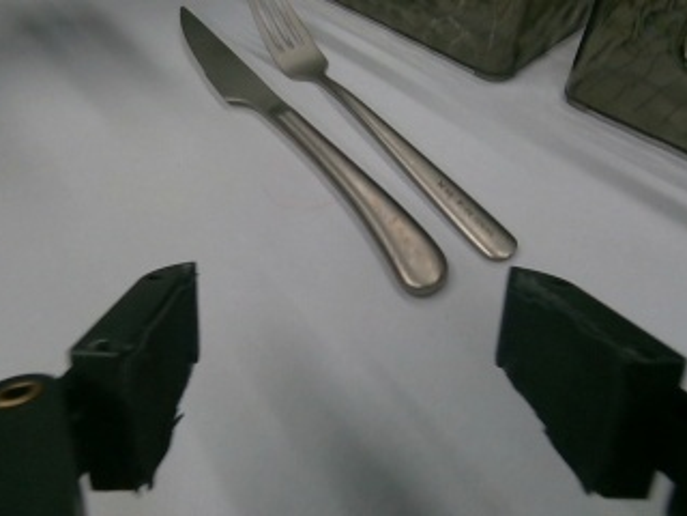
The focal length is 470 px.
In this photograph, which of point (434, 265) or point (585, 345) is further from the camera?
point (434, 265)

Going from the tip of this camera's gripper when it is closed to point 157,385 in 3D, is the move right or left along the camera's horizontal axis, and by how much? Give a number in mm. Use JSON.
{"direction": "left", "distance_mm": 29}

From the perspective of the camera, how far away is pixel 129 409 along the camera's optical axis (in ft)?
0.207

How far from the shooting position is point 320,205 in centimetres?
18.3

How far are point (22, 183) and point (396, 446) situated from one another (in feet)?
0.652

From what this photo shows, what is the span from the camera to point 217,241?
17.6 cm

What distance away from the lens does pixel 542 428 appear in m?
0.131

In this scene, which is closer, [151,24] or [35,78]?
[35,78]

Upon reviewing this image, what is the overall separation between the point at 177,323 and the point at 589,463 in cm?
7.0

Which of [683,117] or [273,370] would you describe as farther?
[683,117]

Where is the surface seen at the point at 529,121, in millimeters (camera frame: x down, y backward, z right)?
(-57, -201, 77)

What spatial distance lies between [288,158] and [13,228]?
0.122 metres

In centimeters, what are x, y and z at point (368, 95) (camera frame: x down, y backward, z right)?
(-7.6, -21.9, 1.1)

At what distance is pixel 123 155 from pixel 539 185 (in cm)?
17.9

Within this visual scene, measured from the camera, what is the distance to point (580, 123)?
0.198 m

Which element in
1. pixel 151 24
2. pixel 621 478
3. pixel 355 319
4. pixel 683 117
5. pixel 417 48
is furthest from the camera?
pixel 151 24

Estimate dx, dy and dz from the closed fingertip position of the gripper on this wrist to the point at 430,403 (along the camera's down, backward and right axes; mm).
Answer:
(35, -24, 26)

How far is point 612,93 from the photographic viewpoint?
19.0cm

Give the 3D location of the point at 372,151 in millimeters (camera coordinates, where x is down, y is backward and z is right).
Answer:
(-45, -198, 12)

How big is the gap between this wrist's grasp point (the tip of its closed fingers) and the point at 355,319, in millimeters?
43

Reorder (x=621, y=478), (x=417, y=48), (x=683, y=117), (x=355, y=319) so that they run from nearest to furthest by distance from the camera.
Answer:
(x=621, y=478) < (x=355, y=319) < (x=683, y=117) < (x=417, y=48)

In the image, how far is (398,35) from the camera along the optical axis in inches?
9.65

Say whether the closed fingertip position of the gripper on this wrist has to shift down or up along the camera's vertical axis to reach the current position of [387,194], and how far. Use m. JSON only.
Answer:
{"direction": "up", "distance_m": 0.031}

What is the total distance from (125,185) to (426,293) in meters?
0.137

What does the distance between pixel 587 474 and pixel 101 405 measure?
0.073m

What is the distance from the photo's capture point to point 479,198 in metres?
0.180

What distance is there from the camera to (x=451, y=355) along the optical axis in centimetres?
14.5
